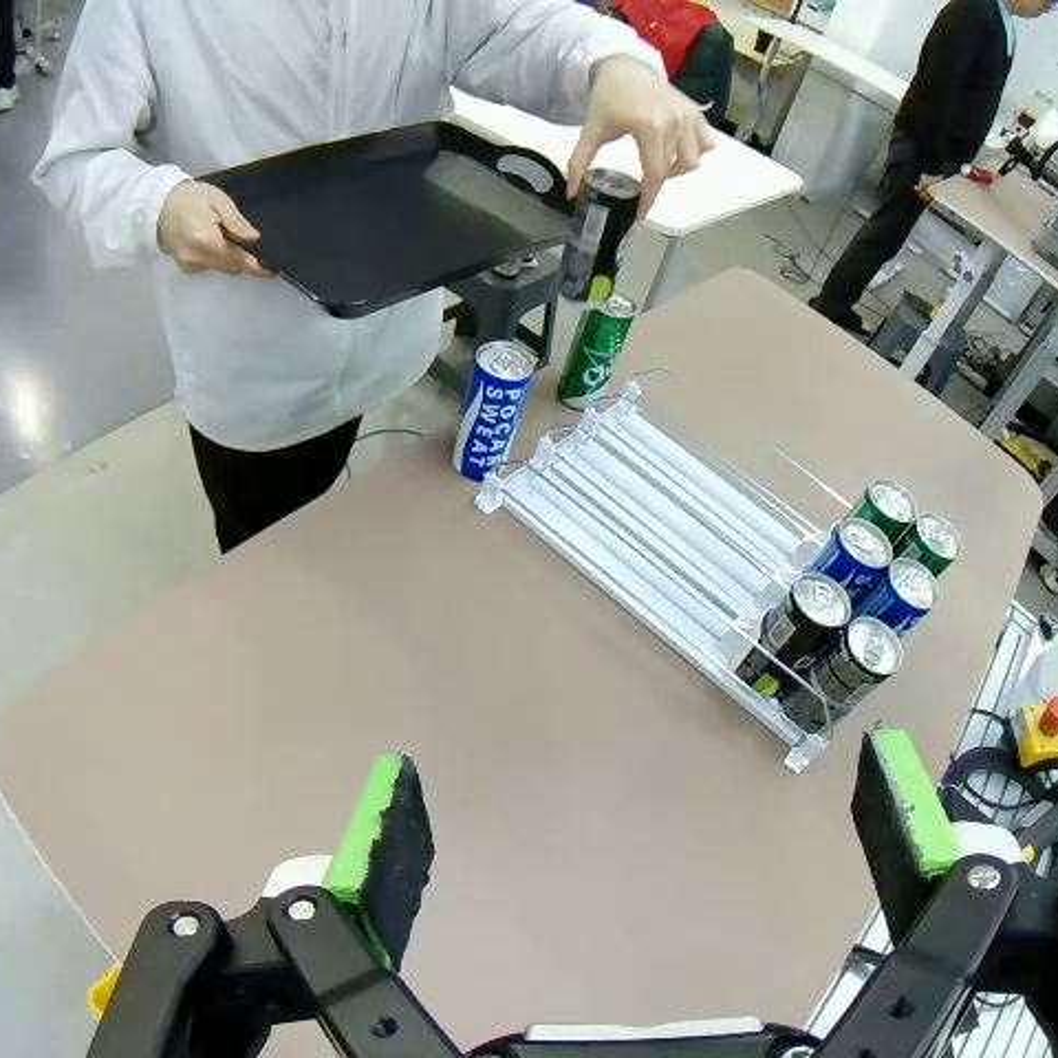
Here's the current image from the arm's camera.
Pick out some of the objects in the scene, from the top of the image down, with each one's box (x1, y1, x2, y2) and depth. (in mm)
- green soda can: [558, 295, 637, 410]; 774 mm
- blue soda can: [454, 342, 538, 481]; 668 mm
- white can rack: [476, 381, 835, 774]; 770 mm
- green soda can: [851, 481, 917, 549]; 676 mm
- green soda can: [899, 514, 963, 577]; 664 mm
- blue soda can: [807, 518, 893, 604]; 626 mm
- blue soda can: [855, 558, 937, 637]; 612 mm

